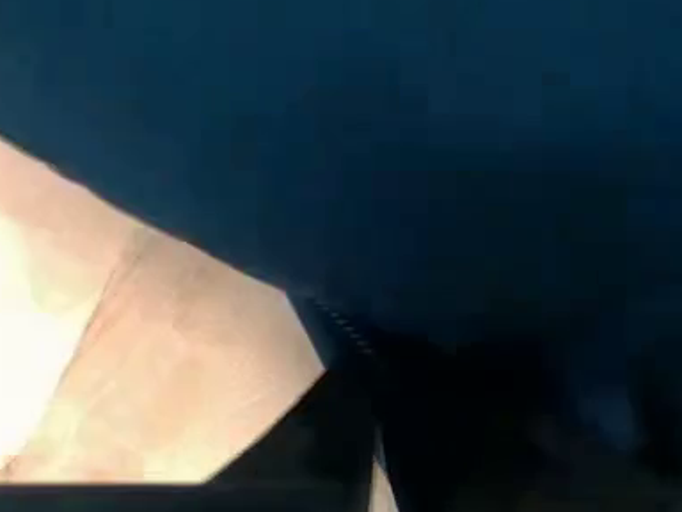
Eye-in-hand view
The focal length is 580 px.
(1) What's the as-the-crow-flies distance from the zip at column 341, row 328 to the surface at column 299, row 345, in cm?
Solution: 1.2 centimetres.
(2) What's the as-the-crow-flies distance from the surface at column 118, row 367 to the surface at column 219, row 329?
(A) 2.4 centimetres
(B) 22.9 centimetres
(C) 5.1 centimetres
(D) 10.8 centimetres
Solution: A
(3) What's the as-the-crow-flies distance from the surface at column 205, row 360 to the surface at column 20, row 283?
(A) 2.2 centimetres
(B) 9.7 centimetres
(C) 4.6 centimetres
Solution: C
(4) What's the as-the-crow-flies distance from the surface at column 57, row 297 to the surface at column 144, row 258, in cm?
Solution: 2.2 centimetres.
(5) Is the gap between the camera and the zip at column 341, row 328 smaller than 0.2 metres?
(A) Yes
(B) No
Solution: A
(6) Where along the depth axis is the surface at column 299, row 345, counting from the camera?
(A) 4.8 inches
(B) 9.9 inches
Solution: A
